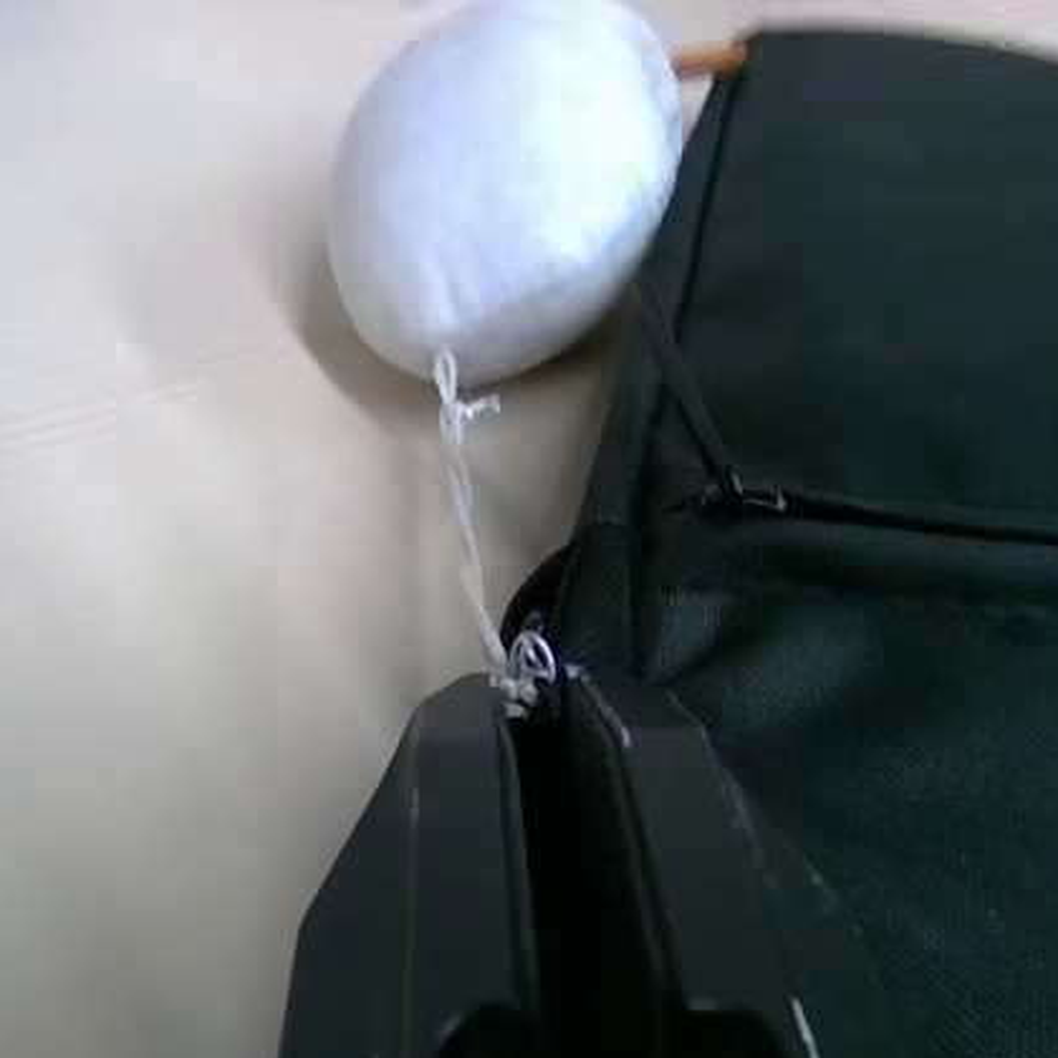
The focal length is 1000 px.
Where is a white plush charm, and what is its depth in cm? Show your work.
Location: (503, 178)
Endpoints: (334, 191), (667, 191)
Span in pixels = 667 - 334 = 333 px
Physical span ≈ 4.8 cm
Distance = focal length · physical span / span in pixels = 1000 · 4.8 / 333 = 14.4 cm
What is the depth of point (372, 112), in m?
0.14
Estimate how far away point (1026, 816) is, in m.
0.10
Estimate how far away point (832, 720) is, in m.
0.10
